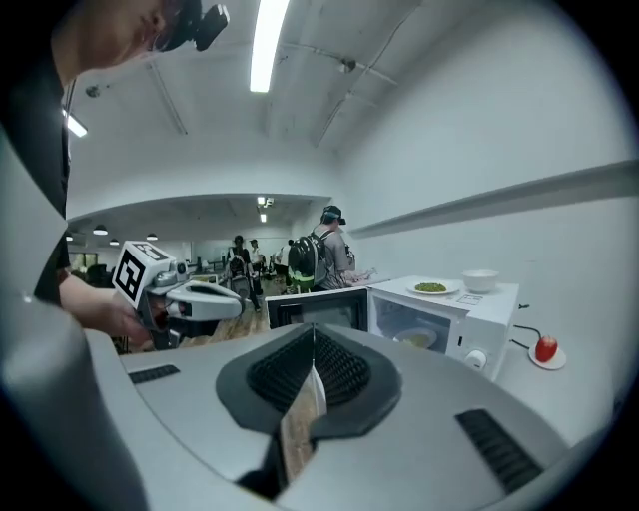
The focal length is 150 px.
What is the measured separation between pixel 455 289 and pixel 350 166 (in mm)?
2573

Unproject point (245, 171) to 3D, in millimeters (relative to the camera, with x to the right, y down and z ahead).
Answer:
(-1213, -1362, 2215)

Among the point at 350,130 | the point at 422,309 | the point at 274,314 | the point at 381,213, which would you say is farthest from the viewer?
the point at 350,130

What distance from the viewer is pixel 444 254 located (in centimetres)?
119.0

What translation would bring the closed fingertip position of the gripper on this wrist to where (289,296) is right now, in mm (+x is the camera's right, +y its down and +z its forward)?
(-87, 96, 378)

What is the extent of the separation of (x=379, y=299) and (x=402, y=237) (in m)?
1.456

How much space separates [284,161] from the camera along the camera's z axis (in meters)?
2.422

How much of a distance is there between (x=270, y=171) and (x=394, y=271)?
252.6 cm

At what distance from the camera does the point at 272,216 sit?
16.353 ft

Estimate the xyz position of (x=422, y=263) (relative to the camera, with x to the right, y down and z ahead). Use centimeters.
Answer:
(114.6, 12.9, 144.2)

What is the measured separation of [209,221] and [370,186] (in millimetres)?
5105

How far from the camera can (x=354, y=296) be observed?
52.0 cm

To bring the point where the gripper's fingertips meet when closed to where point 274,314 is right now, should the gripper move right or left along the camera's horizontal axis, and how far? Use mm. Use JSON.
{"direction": "left", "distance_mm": 136}

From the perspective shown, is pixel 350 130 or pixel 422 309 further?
pixel 350 130

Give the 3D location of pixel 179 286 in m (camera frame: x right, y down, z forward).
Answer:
(-0.203, 0.051, 0.173)

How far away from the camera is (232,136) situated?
6.765ft

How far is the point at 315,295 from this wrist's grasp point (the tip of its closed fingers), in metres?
0.396

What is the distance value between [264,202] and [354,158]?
3186 millimetres

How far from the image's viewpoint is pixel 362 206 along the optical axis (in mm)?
2195

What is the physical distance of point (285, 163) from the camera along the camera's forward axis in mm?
2431

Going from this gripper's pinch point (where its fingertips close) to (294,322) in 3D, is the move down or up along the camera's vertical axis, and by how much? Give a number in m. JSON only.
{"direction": "down", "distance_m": 0.193}

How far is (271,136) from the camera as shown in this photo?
2.266 metres

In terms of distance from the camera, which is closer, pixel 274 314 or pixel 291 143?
pixel 274 314

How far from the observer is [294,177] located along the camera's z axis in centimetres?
250.2

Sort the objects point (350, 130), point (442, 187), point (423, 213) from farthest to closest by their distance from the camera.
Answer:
point (350, 130) → point (423, 213) → point (442, 187)

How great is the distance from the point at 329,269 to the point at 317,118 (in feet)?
8.342

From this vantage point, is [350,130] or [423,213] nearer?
[423,213]
